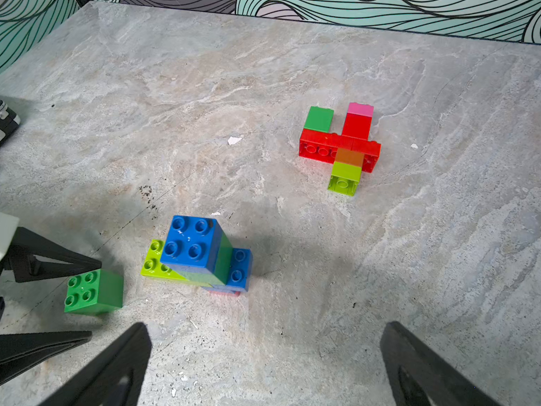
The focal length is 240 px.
<question>How far back from the lens is the spot at pixel [80, 186]? Use m.</question>
<answer>0.321m</answer>
<question>In this photo, does the spot at pixel [187, 33] lie less than 0.3m from the point the shot was taken from?</question>
<answer>no</answer>
<question>Say the depth of the spot at pixel [48, 165]. Use m.</question>
<answer>0.341m</answer>
<question>Let me check the distance from the spot at pixel [48, 165] to the spot at pixel [80, 186]. Use m.</question>
<answer>0.077m</answer>
<question>Looking at this photo, would you say the spot at pixel [119, 97] is nearer to the camera than the spot at pixel [275, 351]?</question>
<answer>no</answer>
<question>Looking at this photo, would you say the spot at pixel [11, 172] is nearer to the camera than the spot at pixel [223, 22]?</question>
<answer>yes</answer>
